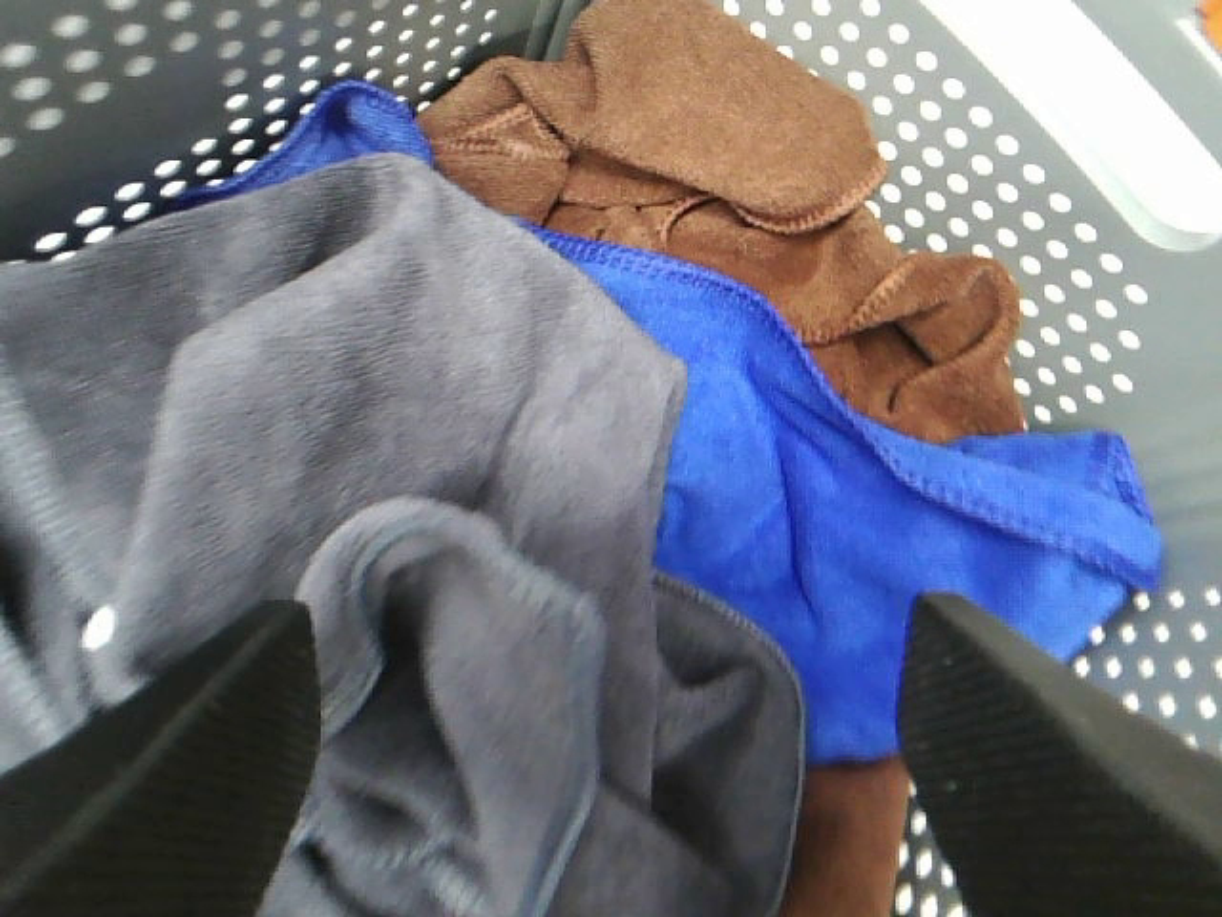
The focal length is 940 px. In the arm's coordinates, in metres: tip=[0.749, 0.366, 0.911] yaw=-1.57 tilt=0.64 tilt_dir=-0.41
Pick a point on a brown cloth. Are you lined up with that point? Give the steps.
Brown cloth: at (726, 172)
Spot straight below the gripper: (515, 651)
Error right in the picture ≈ 0.071 m
Error up in the picture ≈ 0.133 m
Picture right, in the arm's axes = (cos(yaw), sin(yaw)) = (cos(-1.57), sin(-1.57)) = (0.001, -1.000)
Picture up, in the arm's axes = (-sin(yaw), cos(yaw)) = (1.000, 0.001)
Move = error right · picture right + error up · picture up = 0.071 · (0.001, -1.000) + 0.133 · (1.000, 0.001) = (0.133, -0.071) m
Goal = tip + move = (0.749, 0.366) + (0.133, -0.071) = (0.882, 0.295) m
Distance to move = √(0.133² + (-0.071)²) = 0.151 m
Lined up (within 0.02 m)? 0.151 ≥ 0.02, so no
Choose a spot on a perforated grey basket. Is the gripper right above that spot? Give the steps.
Perforated grey basket: at (1070, 287)
Spot straight below the gripper: (515, 651)
Error right in the picture ≈ 0.162 m
Error up in the picture ≈ 0.099 m
Picture right, in the arm's axes = (cos(yaw), sin(yaw)) = (cos(-1.57), sin(-1.57)) = (0.001, -1.000)
Picture up, in the arm's axes = (-sin(yaw), cos(yaw)) = (1.000, 0.001)
Move = error right · picture right + error up · picture up = 0.162 · (0.001, -1.000) + 0.099 · (1.000, 0.001) = (0.099, -0.162) m
Goal = tip + move = (0.749, 0.366) + (0.099, -0.162) = (0.848, 0.204) m
Distance to move = √(0.099² + (-0.162)²) = 0.190 m
Lined up (within 0.02 m)? 0.190 ≥ 0.02, so no
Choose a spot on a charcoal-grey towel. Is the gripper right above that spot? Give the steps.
Charcoal-grey towel: at (384, 423)
Spot straight below the gripper: (515, 651)
Error right in the picture ≈ -0.023 m
Error up in the picture ≈ 0.048 m
Picture right, in the arm's axes = (cos(yaw), sin(yaw)) = (cos(-1.57), sin(-1.57)) = (0.001, -1.000)
Picture up, in the arm's axes = (-sin(yaw), cos(yaw)) = (1.000, 0.001)
Move = error right · picture right + error up · picture up = -0.023 · (0.001, -1.000) + 0.048 · (1.000, 0.001) = (0.048, 0.023) m
Goal = tip + move = (0.749, 0.366) + (0.048, 0.023) = (0.797, 0.389) m
Distance to move = √(0.048² + 0.023²) = 0.053 m
Lined up (within 0.02 m)? 0.053 ≥ 0.02, so no
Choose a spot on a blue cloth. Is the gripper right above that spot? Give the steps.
Blue cloth: at (821, 518)
Spot straight below the gripper: (515, 651)
Error right in the picture ≈ 0.104 m
Error up in the picture ≈ 0.035 m
Picture right, in the arm's axes = (cos(yaw), sin(yaw)) = (cos(-1.57), sin(-1.57)) = (0.001, -1.000)
Picture up, in the arm's axes = (-sin(yaw), cos(yaw)) = (1.000, 0.001)
Move = error right · picture right + error up · picture up = 0.104 · (0.001, -1.000) + 0.035 · (1.000, 0.001) = (0.035, -0.104) m
Goal = tip + move = (0.749, 0.366) + (0.035, -0.104) = (0.784, 0.262) m
Distance to move = √(0.035² + (-0.104)²) = 0.110 m
Lined up (within 0.02 m)? 0.110 ≥ 0.02, so no
